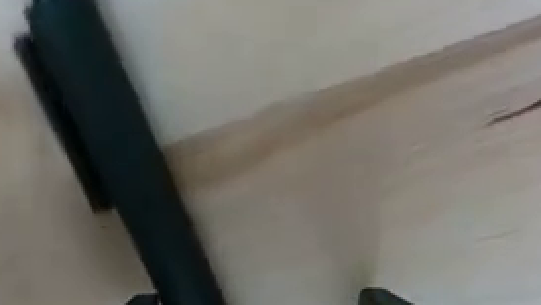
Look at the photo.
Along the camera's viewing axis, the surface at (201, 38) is 0.096 metres out.
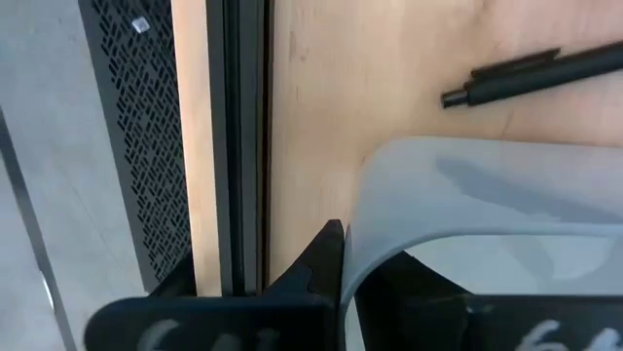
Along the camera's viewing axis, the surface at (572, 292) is 0.139 metres out.
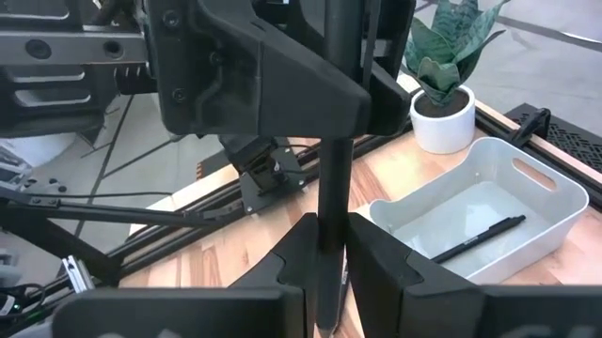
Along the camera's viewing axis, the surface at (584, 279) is 0.320 metres out.
